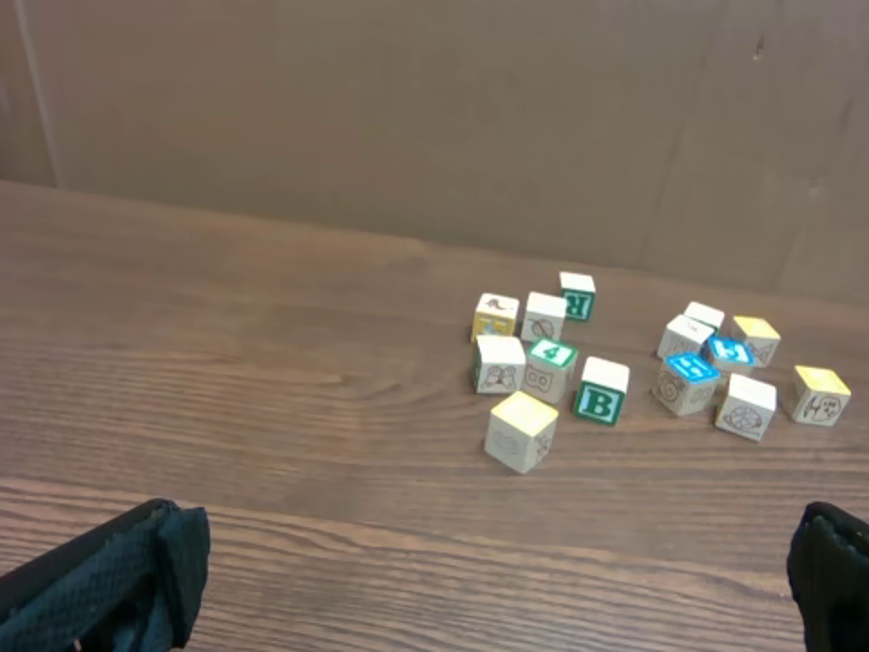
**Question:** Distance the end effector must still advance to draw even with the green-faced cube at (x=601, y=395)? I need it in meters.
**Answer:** 0.255

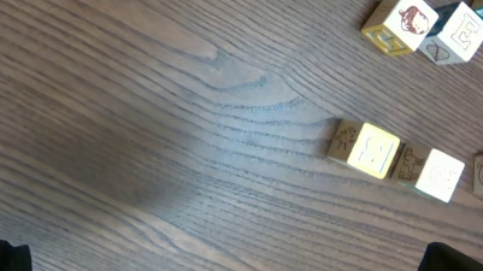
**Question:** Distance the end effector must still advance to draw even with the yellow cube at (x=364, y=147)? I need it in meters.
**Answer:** 0.158

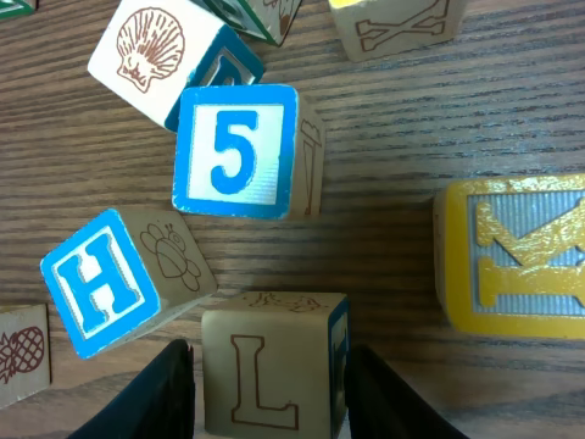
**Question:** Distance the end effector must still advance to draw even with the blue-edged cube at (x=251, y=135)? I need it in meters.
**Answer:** 0.016

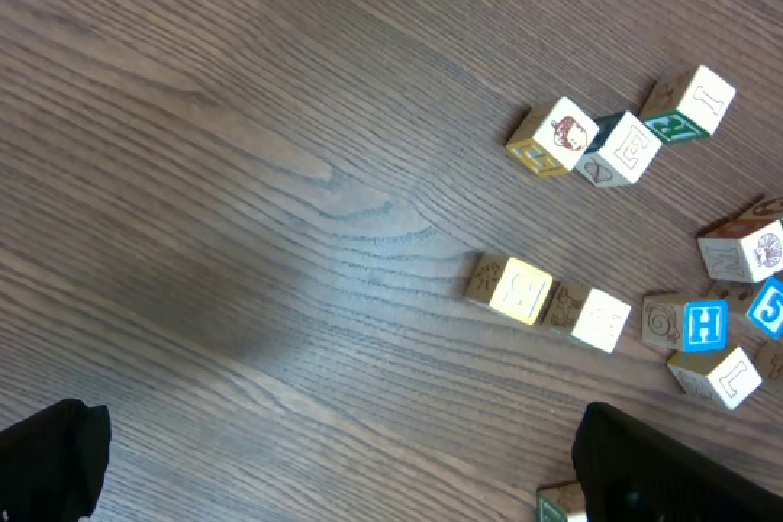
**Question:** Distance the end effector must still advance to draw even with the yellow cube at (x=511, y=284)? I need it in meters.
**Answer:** 0.158

